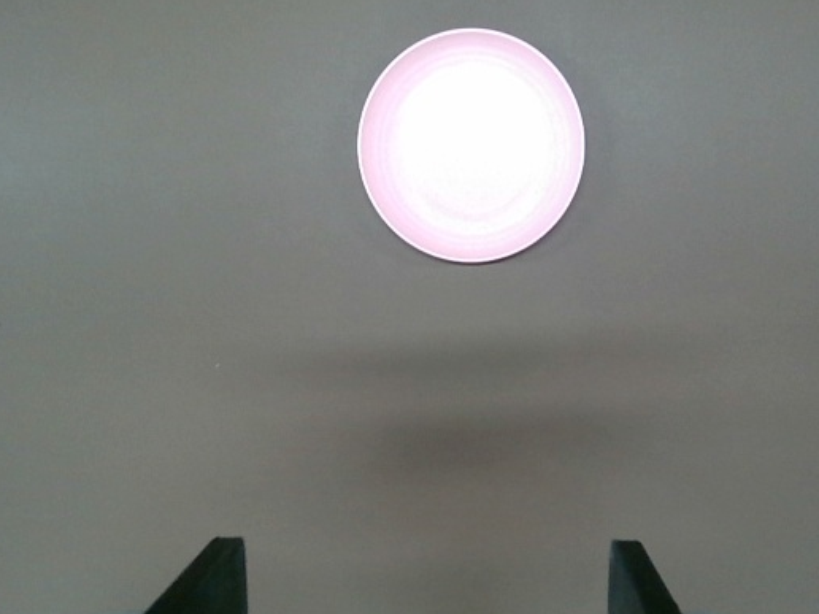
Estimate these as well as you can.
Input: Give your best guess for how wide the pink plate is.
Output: Approximately 0.198 m
